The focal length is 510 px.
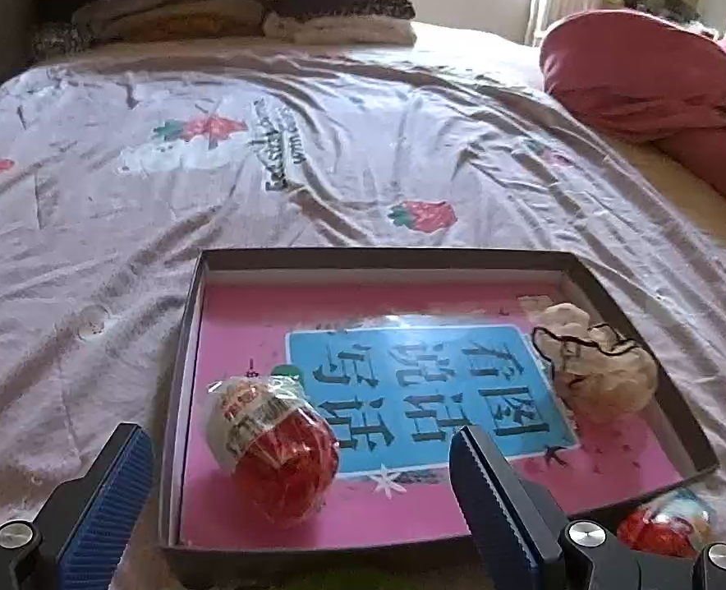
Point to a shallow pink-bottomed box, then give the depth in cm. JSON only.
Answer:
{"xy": [183, 359], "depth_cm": 27.2}

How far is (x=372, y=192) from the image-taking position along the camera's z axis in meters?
0.501

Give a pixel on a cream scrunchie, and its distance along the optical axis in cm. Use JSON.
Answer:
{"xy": [599, 364], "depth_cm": 26.0}

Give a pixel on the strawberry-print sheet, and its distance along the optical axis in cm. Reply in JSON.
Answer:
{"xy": [67, 246], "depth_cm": 36.7}

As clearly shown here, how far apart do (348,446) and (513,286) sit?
8.18 inches

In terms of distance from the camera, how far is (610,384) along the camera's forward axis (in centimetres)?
26.3

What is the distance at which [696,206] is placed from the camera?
628 mm

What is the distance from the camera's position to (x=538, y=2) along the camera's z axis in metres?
2.522

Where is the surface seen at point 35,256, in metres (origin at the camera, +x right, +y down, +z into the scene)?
(-0.264, -0.032, 0.350)

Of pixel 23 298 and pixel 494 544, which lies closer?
pixel 494 544

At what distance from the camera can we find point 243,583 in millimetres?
194

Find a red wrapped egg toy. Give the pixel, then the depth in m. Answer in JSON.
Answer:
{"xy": [274, 446], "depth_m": 0.206}

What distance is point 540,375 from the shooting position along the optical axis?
324 millimetres

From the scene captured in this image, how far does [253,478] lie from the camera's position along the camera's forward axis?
0.669 feet

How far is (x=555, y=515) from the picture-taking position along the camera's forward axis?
0.271ft

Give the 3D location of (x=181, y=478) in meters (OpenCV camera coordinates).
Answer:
(-0.088, 0.091, 0.227)

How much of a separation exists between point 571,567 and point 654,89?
916mm

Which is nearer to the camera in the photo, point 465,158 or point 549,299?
point 549,299

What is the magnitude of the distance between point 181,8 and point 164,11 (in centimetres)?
4.1

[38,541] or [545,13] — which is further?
[545,13]

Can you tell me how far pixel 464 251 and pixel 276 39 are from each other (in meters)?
0.946
